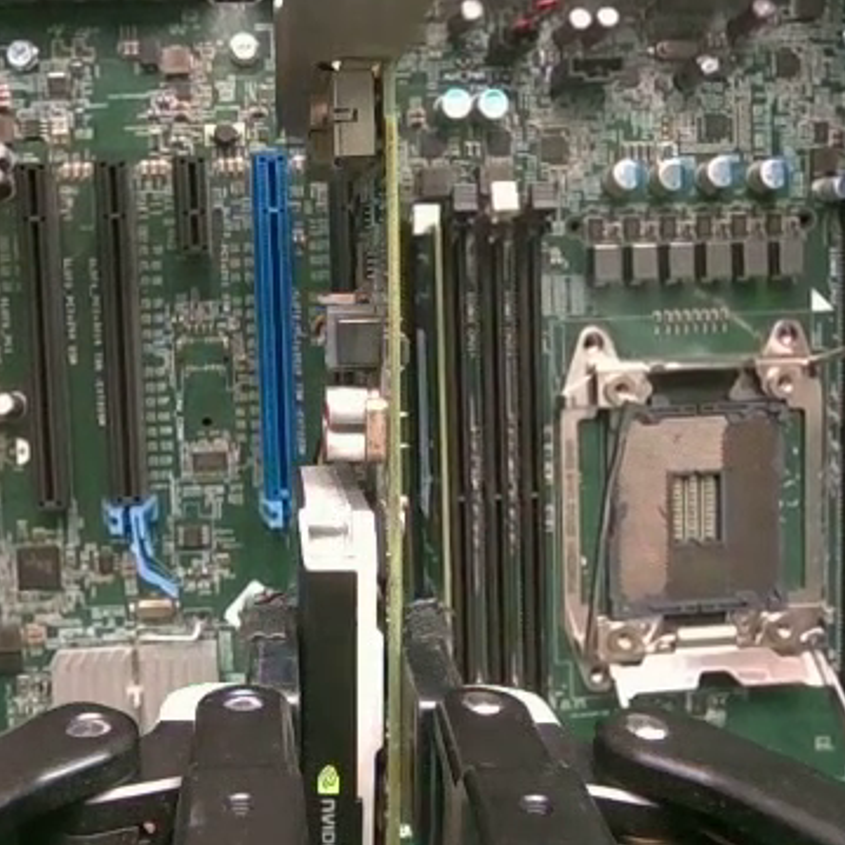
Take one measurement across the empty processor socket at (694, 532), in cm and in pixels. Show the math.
Physical size: about 8.7 cm
Endpoints: (690, 363), (698, 681)
Size in pixels = sqrt((698 - 690)^2 + (681 - 363)^2) = 318 px
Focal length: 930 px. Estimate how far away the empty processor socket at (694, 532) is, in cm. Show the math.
Depth = focal length * physical size / size in pixels = 930 * 8.7 / 318 = 25.4 cm
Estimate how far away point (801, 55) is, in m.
0.256
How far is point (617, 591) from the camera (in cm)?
25.7
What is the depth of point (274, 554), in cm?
25.4
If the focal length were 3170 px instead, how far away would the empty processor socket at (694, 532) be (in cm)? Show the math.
Depth = focal length * physical size / size in pixels = 3170 * 8.7 / 318 = 86.7 cm
